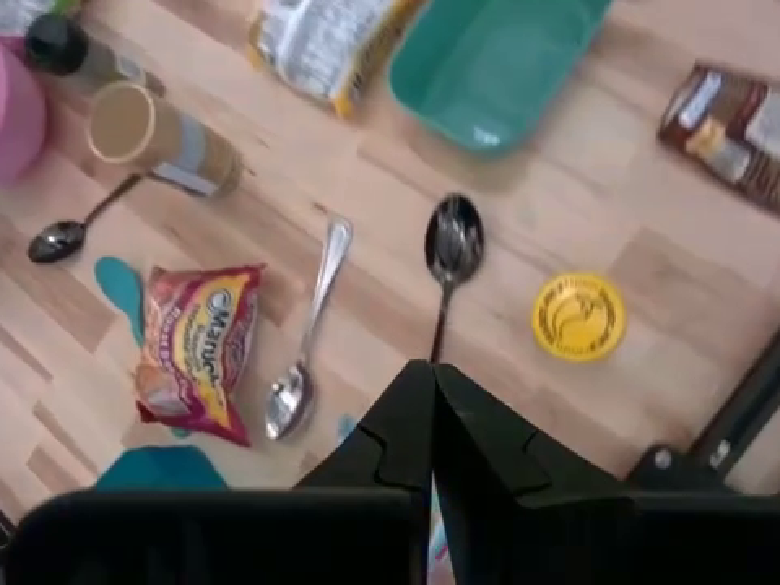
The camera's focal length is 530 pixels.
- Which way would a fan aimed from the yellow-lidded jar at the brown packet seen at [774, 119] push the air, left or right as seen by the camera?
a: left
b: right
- b: right
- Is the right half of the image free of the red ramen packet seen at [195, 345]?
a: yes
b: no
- a: yes
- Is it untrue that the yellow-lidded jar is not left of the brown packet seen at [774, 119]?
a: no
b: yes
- b: yes
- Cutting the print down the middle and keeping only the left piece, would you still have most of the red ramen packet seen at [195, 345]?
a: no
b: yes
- b: yes
